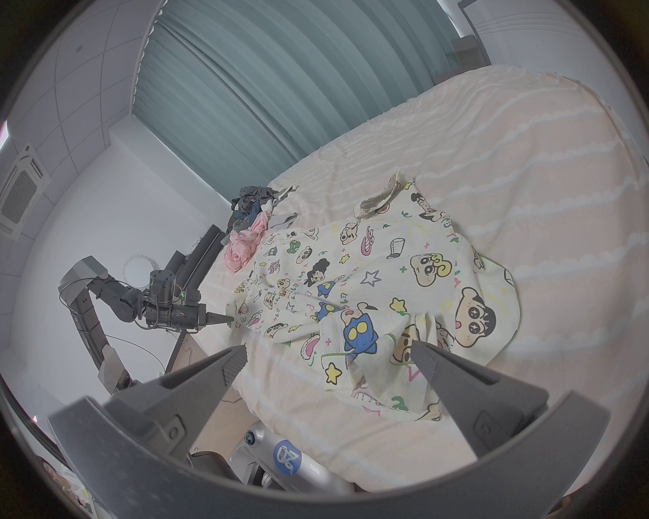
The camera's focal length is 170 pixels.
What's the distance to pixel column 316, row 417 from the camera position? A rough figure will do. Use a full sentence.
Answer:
In camera coordinates, pixel column 316, row 417 has a depth of 18 cm.
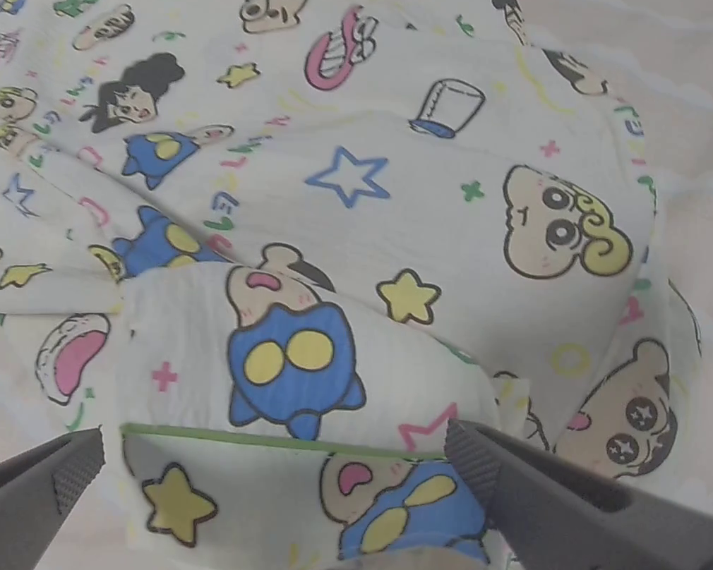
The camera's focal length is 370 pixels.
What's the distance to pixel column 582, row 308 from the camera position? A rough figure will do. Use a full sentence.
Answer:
In camera coordinates, pixel column 582, row 308 has a depth of 12 cm.
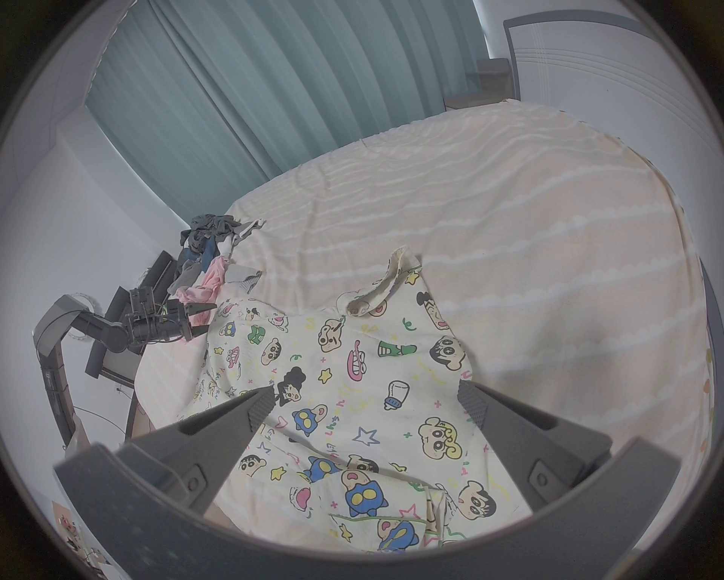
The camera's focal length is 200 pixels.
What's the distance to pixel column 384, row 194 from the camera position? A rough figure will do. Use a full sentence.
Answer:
In camera coordinates, pixel column 384, row 194 has a depth of 46 cm.
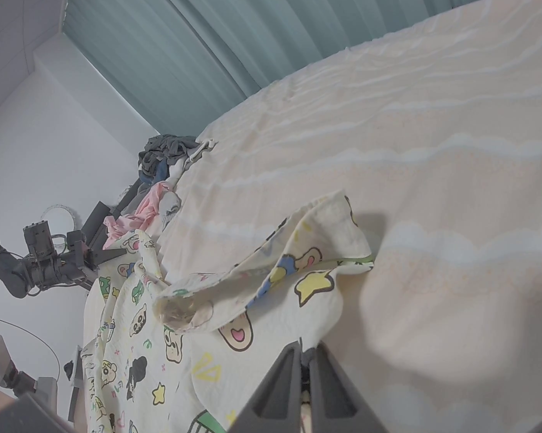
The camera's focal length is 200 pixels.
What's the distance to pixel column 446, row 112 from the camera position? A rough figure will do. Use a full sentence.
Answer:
In camera coordinates, pixel column 446, row 112 has a depth of 12 cm.
